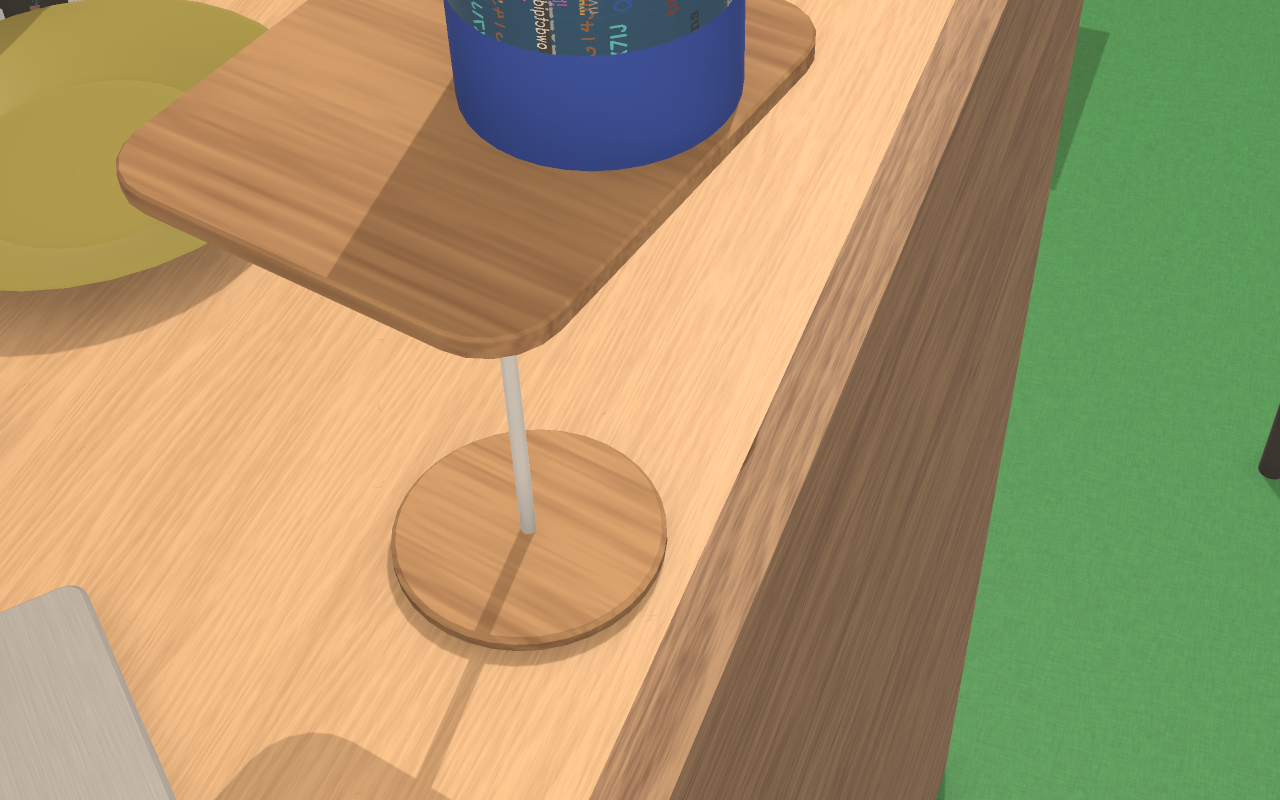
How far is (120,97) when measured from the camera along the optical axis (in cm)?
89.5

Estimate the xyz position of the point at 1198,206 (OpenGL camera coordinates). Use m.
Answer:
(0.691, 0.240, -2.185)

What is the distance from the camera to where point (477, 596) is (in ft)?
2.185

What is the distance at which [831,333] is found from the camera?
0.587 m

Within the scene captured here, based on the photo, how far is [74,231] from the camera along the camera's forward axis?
0.824 meters

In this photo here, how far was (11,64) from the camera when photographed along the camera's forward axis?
90.3 centimetres

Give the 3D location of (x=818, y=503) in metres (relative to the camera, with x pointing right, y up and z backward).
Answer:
(0.059, -0.034, -0.579)

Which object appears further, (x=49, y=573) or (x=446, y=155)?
(x=49, y=573)

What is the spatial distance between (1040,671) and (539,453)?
1.120 metres

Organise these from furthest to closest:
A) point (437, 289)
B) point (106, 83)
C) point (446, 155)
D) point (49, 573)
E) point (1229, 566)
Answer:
point (1229, 566) > point (106, 83) > point (49, 573) > point (446, 155) > point (437, 289)

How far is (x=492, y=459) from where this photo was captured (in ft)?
2.340

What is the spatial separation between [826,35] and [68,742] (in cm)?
52.5

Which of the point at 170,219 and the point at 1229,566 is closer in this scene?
the point at 170,219

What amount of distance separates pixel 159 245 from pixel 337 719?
0.269 m

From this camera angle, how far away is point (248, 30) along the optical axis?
904mm

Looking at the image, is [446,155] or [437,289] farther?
[446,155]

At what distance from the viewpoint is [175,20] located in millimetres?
916

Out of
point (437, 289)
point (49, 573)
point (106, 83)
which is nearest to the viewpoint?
point (437, 289)

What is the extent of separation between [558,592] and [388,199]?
21.3cm

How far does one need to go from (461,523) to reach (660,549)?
0.079 metres

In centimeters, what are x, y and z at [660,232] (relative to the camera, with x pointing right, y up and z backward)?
(0.9, 7.8, -81.8)

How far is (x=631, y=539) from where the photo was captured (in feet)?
2.240

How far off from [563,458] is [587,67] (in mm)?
259
